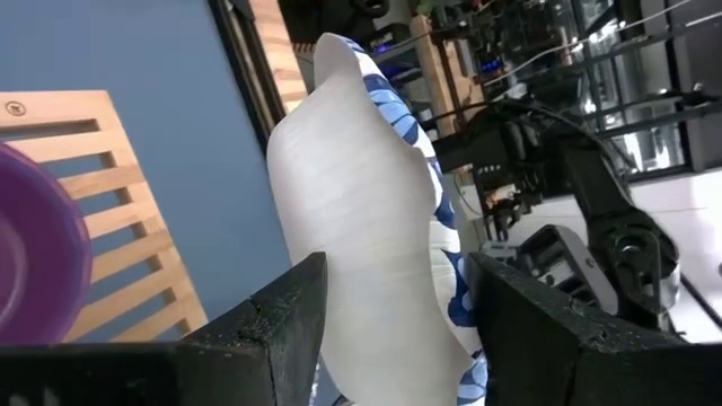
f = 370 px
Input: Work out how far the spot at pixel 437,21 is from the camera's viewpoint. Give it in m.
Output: Roughly 1.672 meters
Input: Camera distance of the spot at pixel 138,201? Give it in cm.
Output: Roughly 27.2 centimeters
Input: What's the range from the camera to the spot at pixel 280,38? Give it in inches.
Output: Roughly 29.0 inches
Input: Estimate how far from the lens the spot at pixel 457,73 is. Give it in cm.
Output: Roughly 218.6 centimeters
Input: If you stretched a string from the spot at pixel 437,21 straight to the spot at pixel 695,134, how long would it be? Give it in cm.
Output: Roughly 323.9 centimeters
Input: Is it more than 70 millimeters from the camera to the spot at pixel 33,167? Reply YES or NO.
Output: YES
